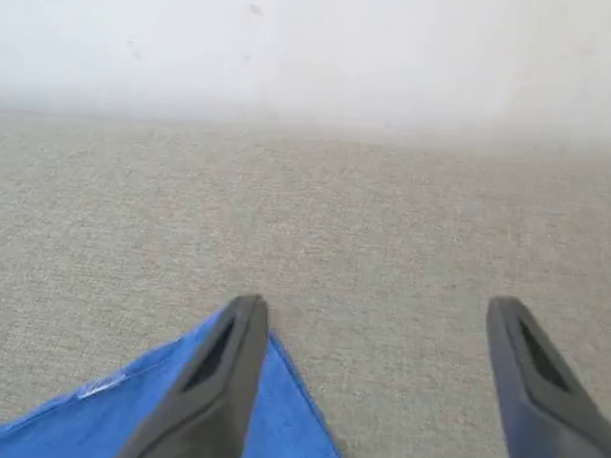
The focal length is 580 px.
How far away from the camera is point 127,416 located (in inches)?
11.81

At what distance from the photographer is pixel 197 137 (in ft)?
1.499

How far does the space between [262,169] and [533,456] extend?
1.177 ft

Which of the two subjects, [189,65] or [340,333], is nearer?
[340,333]

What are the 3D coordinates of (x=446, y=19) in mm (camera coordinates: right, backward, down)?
(112, -452, -168)

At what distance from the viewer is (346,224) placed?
0.378 metres

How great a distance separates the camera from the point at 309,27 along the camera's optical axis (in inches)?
19.30

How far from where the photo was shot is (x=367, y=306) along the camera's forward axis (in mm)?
331

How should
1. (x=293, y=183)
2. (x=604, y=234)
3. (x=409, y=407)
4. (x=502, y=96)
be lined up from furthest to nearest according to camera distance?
(x=502, y=96)
(x=293, y=183)
(x=604, y=234)
(x=409, y=407)

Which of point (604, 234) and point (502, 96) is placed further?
point (502, 96)

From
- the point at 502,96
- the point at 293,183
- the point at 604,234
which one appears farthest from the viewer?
the point at 502,96

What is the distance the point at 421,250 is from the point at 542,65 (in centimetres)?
21.8

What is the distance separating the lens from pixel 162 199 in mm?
409

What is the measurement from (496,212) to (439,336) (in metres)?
0.108

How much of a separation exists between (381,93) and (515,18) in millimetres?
135

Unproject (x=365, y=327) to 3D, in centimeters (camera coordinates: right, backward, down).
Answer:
(3.4, -32.3, 5.6)

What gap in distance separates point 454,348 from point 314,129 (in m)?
0.322

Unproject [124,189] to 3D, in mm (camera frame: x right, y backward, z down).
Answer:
(-124, -419, -28)

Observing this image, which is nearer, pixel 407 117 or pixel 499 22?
pixel 499 22

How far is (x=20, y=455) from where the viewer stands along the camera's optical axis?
0.968 feet

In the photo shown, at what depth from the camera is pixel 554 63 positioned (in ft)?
1.495

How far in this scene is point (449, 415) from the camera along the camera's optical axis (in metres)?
0.285

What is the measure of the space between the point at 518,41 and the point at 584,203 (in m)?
0.154
